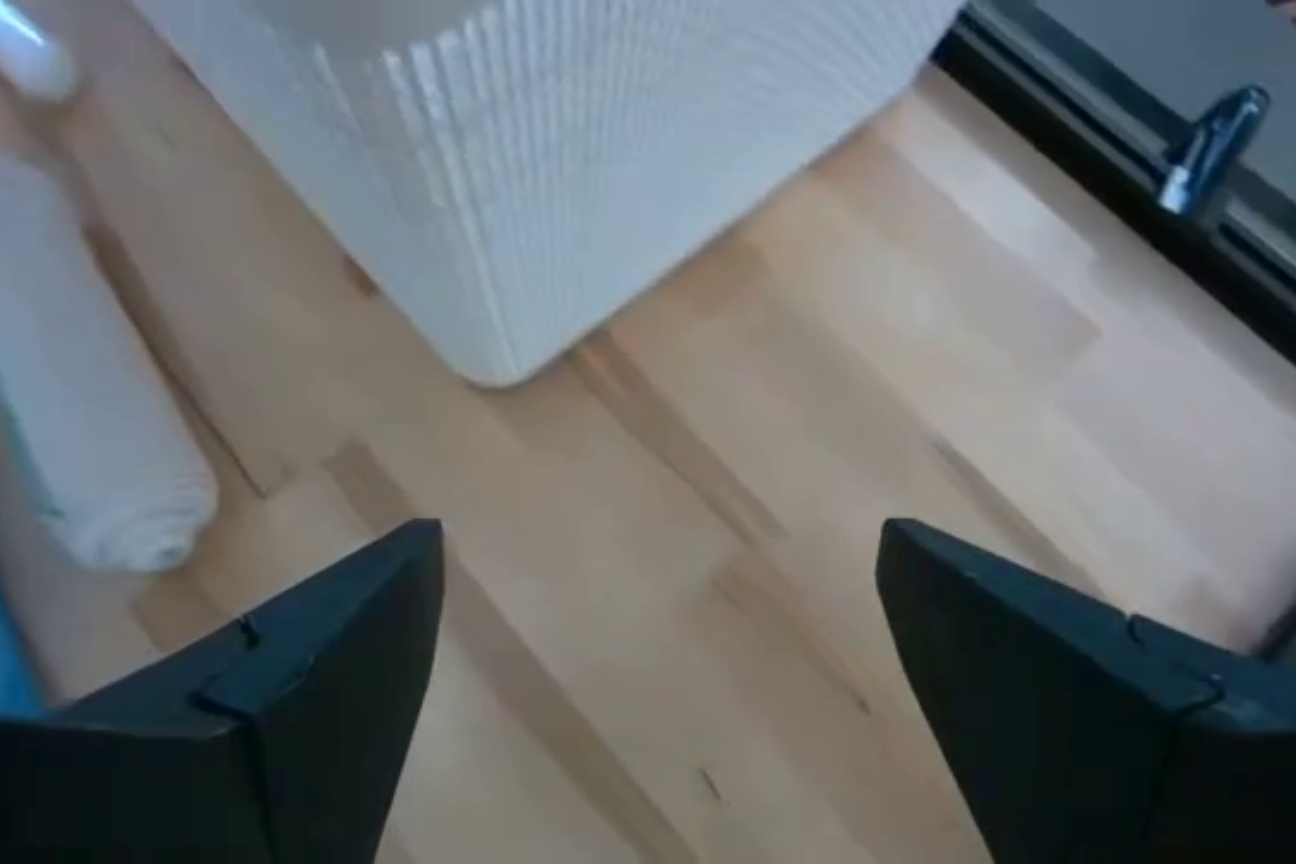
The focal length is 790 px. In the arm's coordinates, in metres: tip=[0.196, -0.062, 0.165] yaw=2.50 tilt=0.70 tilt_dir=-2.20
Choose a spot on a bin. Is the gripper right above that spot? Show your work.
Bin: pixel (541, 181)
Going straight down, the gripper lands at: (642, 654)
Offset right in the picture ≈ -0.026 m
Offset up in the picture ≈ 0.099 m
Picture right, in the arm's axes = (cos(yaw), sin(yaw)) = (cos(2.50), sin(2.50)) = (-0.801, 0.598)
Picture up, in the arm's axes = (-sin(yaw), cos(yaw)) = (-0.598, -0.801)
Move = offset right · picture right + offset up · picture up = -0.026 · (-0.801, 0.598) + 0.099 · (-0.598, -0.801) = (-0.038, -0.095) m
New position = tip + move = (0.196, -0.062) + (-0.038, -0.095) = (0.158, -0.157) m
Distance to move = √((-0.038)² + (-0.095)²) = 0.102 m
Lined up (within 0.02 m)? 0.102 ≥ 0.02, so no
